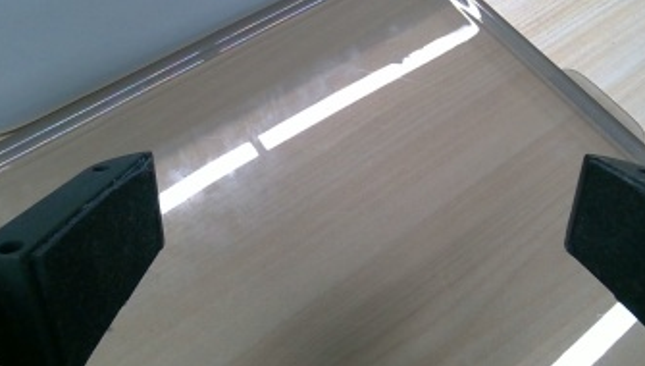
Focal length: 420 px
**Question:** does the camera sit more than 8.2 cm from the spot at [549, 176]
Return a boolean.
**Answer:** true

